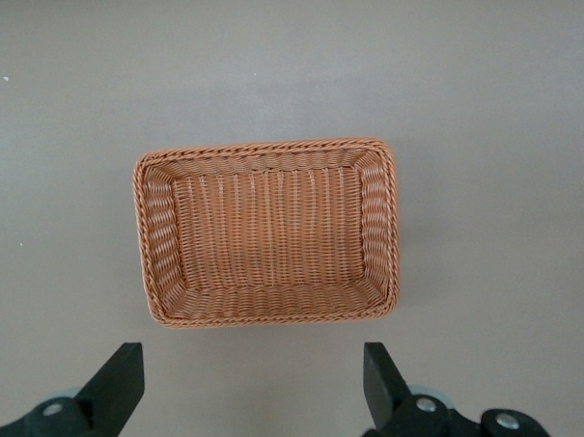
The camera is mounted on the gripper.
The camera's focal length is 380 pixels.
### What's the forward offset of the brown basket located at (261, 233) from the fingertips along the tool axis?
Roughly 0.387 m ahead of the tips.

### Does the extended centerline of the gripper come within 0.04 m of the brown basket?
Yes.

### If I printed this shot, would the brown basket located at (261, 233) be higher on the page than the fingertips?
Yes.

